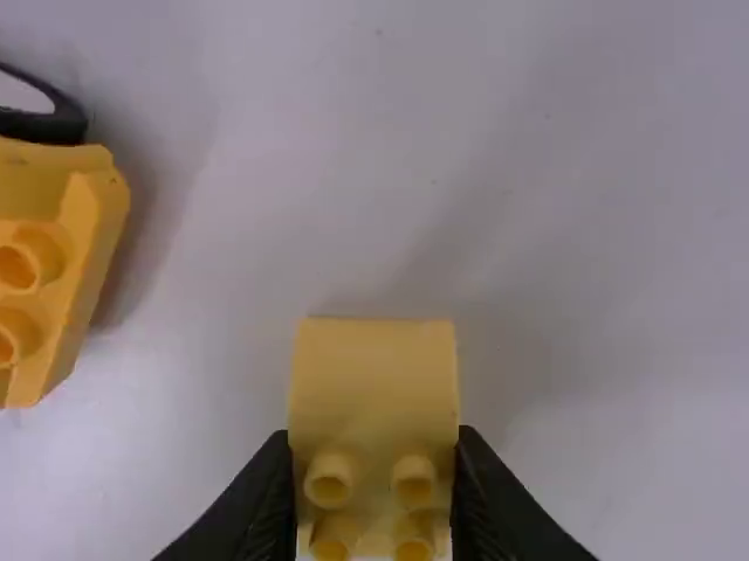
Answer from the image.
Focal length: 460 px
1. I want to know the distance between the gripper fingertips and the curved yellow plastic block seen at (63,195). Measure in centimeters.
~7.3 centimetres
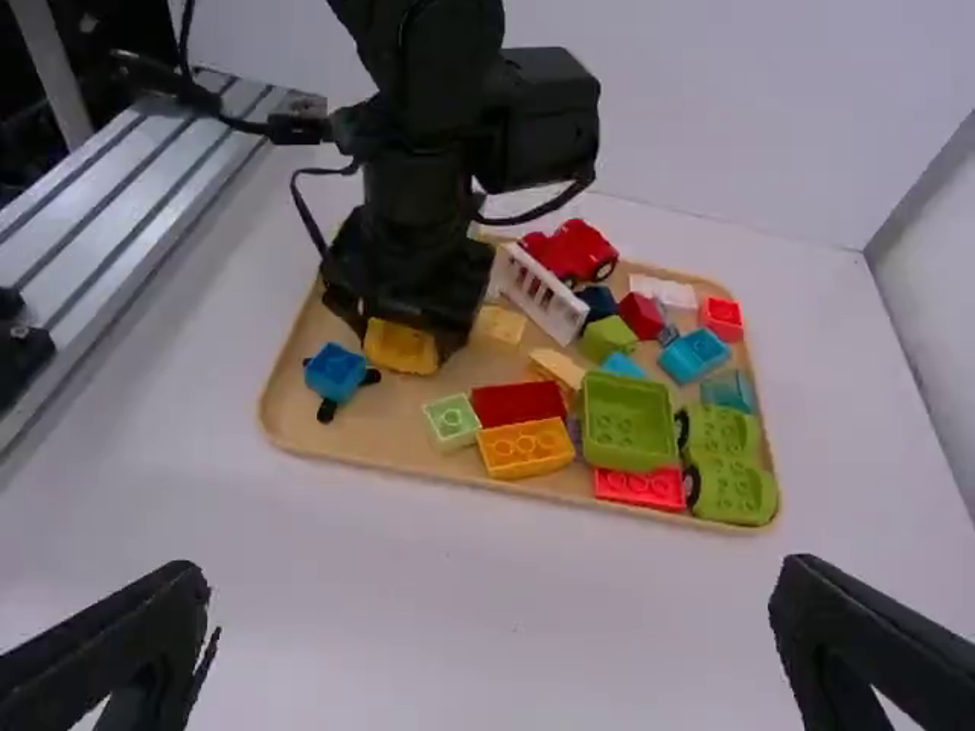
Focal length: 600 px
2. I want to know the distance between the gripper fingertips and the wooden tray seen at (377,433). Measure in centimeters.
~33.8 centimetres
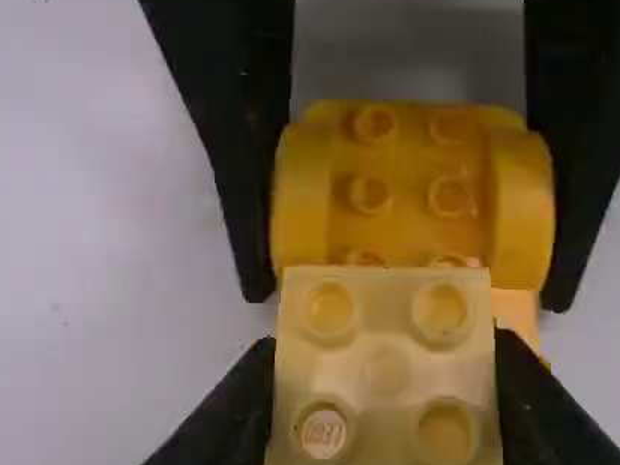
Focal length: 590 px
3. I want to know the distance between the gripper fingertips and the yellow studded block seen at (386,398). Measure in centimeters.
~1.5 centimetres
